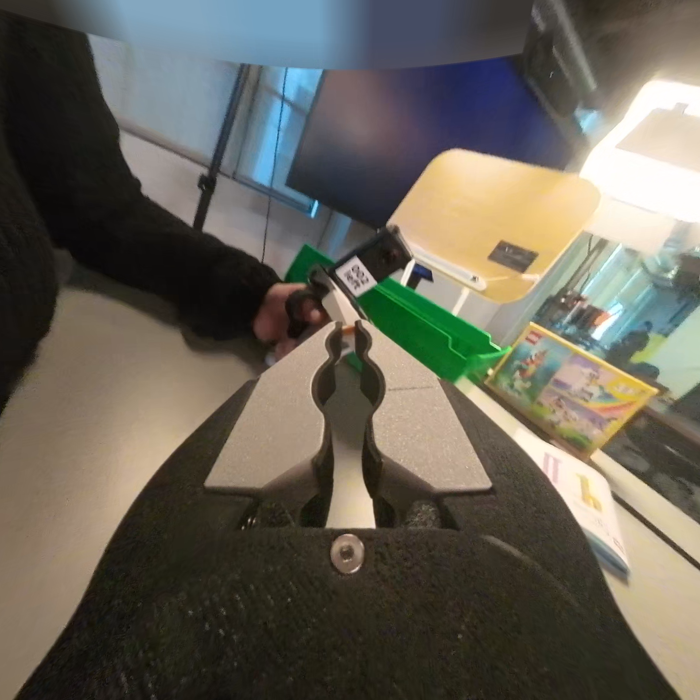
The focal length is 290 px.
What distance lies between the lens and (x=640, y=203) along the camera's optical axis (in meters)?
0.590

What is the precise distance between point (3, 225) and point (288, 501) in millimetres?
201

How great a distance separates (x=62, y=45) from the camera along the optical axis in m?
0.216

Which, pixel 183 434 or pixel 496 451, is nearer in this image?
pixel 496 451

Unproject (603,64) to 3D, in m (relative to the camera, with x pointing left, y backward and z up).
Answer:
(-2.153, -2.494, 2.426)

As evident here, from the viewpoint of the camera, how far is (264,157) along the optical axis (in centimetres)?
244.4

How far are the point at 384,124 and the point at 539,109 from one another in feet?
3.225

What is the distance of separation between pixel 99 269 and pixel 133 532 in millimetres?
359

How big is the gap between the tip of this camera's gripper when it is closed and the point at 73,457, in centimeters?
16.4

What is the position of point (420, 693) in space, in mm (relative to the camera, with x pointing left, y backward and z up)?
(-9, -37, -43)

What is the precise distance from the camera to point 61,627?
0.107m

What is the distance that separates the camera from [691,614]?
0.858ft

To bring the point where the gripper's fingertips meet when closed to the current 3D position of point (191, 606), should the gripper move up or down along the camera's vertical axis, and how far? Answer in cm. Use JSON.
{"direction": "down", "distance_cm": 5.2}

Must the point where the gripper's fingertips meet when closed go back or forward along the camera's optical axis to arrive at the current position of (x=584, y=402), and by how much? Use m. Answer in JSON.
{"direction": "forward", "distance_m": 0.307}

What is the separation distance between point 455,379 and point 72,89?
40.8cm

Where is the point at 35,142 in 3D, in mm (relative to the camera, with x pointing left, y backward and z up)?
(249, -233, 165)

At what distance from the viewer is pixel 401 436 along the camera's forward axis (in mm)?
76

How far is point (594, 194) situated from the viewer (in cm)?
45.8

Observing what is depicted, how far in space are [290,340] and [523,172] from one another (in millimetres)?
543

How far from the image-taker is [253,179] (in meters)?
2.491

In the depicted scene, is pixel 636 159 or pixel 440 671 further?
pixel 636 159

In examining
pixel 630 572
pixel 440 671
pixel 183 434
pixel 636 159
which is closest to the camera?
pixel 440 671

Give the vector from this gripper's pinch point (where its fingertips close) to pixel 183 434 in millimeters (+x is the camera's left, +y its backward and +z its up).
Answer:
(112, -45, -70)

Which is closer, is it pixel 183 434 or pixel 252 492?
pixel 252 492

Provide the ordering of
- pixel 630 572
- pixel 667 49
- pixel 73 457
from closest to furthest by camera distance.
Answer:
pixel 73 457 → pixel 630 572 → pixel 667 49

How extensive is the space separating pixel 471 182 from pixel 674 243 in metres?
0.413

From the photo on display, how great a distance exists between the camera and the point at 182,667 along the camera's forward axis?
39mm
